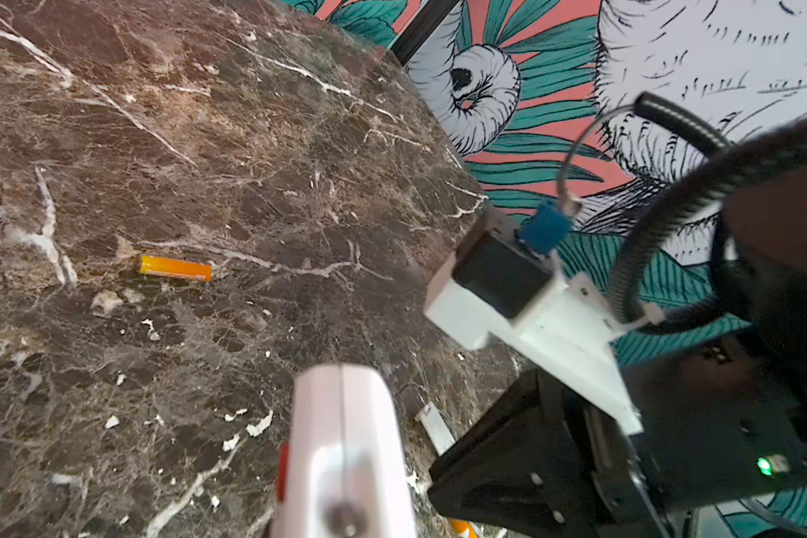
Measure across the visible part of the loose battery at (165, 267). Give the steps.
Actual size ~ 4.2 cm
Edges: (139, 264), (213, 273)
Size in pixels = sqrt((213 - 139)**2 + (273 - 264)**2) = 75 px
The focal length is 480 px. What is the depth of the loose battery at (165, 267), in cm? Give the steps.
Depth = focal length * actual size / size in pixels = 480 * 4.2 / 75 = 26.9 cm
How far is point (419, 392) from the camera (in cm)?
37.3
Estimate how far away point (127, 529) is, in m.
0.200
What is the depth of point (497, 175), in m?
0.799
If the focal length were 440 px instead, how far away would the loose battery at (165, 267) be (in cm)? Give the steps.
Depth = focal length * actual size / size in pixels = 440 * 4.2 / 75 = 24.6 cm
